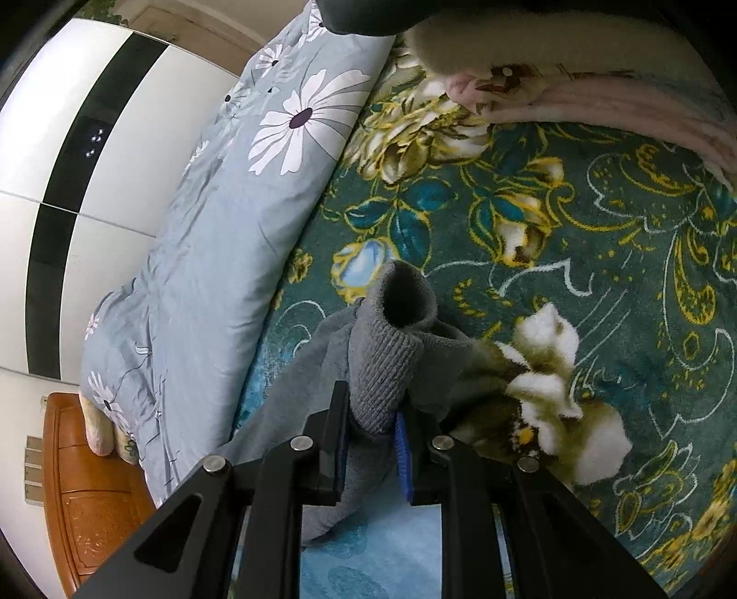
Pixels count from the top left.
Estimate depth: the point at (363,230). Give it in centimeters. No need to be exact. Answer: Looks like 27 cm.
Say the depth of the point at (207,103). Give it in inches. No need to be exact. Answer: 39 in.
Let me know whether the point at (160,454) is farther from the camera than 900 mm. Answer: No
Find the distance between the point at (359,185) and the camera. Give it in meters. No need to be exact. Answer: The point at (359,185) sits about 0.28 m away.
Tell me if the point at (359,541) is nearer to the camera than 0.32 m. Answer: Yes
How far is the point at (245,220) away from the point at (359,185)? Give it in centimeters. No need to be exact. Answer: Around 17 cm, point to point.
